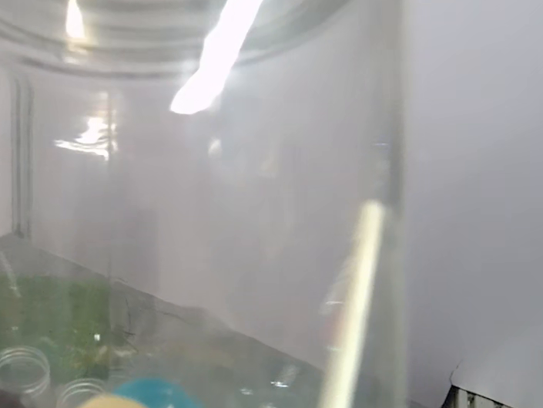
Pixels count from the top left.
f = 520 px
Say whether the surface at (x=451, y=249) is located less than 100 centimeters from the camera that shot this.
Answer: Yes.
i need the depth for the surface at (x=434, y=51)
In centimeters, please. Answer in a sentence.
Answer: The surface at (x=434, y=51) has a depth from the camera of 66.3 centimeters.
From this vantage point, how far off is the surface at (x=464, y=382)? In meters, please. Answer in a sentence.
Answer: In this image, the depth of the surface at (x=464, y=382) is roughly 0.755 meters.
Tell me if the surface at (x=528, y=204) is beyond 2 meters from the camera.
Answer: No.
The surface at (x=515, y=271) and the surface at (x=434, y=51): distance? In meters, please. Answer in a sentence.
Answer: The actual distance between the surface at (x=515, y=271) and the surface at (x=434, y=51) is close to 0.258 meters.
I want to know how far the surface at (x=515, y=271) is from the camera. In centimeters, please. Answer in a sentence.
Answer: Measured from the camera, the surface at (x=515, y=271) is 71.1 centimeters away.
